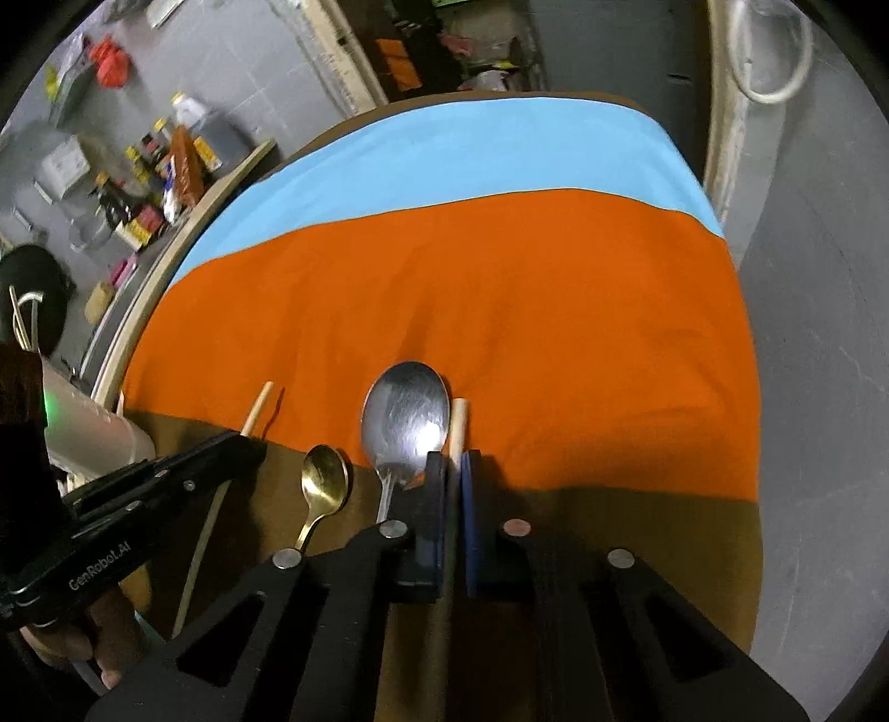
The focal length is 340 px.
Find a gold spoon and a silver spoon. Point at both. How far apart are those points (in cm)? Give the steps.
Gold spoon: pixel (325, 480), depth ~ 12.1 cm
Silver spoon: pixel (405, 417), depth ~ 12.5 cm
Gap in the image plane ~ 4.0 cm
Depth gap = 12.5 - 12.1 = 0.4 cm
Straight-line distance = sqrt(gap in the image plane**2 + depth gap**2) = sqrt(4.0**2 + 0.4**2) = 4.0 cm
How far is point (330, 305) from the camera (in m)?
0.174
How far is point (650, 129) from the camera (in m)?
0.184
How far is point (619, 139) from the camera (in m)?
0.180
